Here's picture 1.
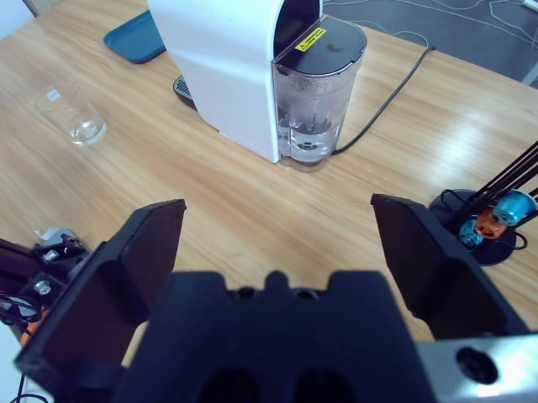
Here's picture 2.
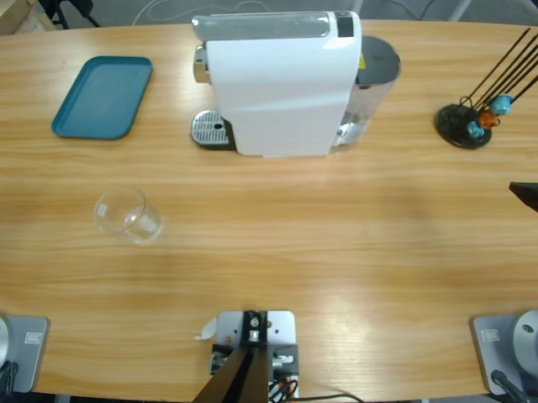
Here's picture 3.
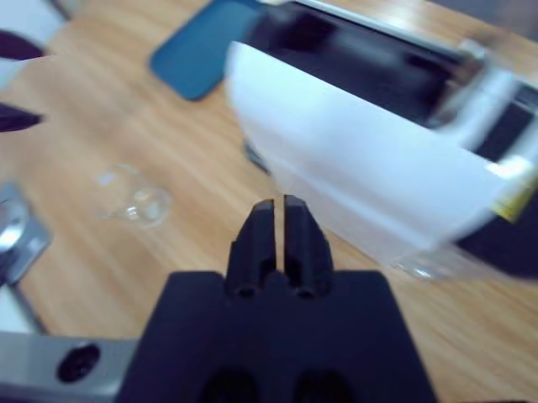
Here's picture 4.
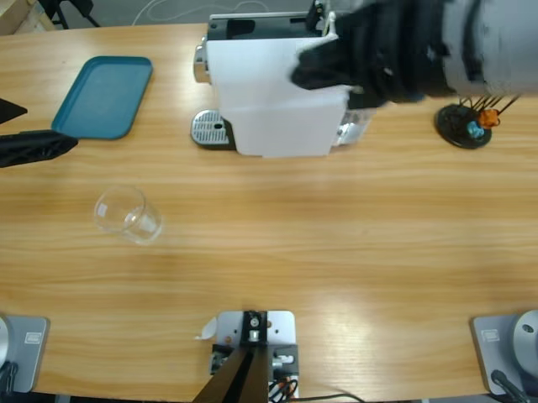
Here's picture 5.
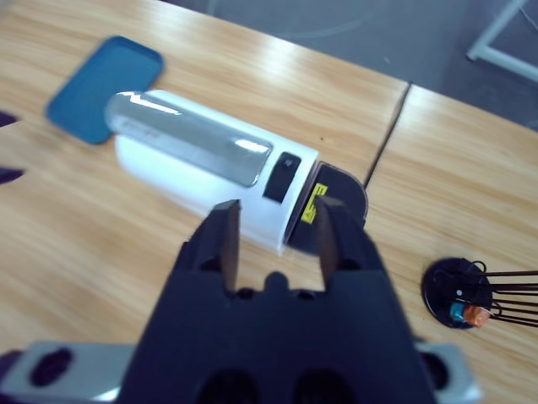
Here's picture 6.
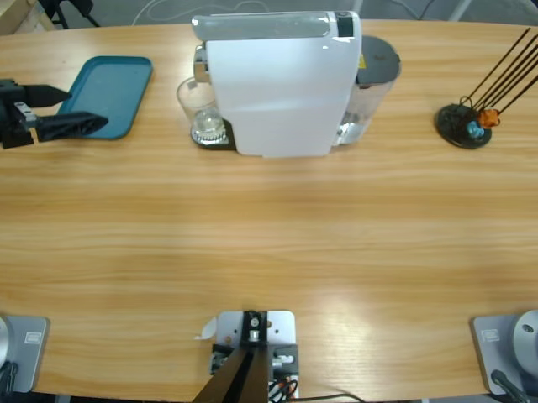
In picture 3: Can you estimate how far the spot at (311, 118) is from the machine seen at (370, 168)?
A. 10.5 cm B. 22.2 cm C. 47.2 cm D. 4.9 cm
D
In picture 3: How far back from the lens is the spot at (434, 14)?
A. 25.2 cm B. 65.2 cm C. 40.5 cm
C
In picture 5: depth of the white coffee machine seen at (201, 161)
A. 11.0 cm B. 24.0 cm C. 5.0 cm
B
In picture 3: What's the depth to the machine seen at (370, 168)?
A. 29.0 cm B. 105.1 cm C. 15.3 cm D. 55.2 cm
C
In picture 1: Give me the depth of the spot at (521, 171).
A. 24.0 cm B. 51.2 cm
A
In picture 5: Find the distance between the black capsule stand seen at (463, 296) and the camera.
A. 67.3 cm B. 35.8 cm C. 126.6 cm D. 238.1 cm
B
